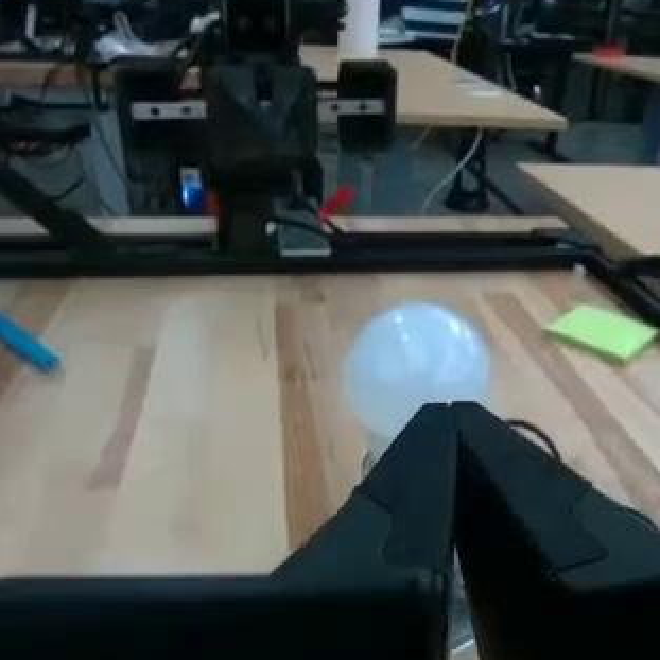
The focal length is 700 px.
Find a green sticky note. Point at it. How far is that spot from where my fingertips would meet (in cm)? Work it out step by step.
Where the fingertips would meet: pixel (471, 436), depth ≈ 10.9 cm
Green sticky note: pixel (591, 327), depth ≈ 60.0 cm
Forward = object depth − fingertip depth = 60.0 − 10.9 = 49.1 cm
Right of the fingertips ≈ 15.0 cm
Down from the fingertips ≈ -1.0 cm
Distance = √(forward² + right² + down²) = √(49.1² + 15.0² + (-1.0)²) = 51.3 cm
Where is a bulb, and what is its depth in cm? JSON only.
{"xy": [417, 361], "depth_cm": 26.0}
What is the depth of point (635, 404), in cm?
50.0
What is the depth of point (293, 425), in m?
0.45
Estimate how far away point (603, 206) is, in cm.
93.0
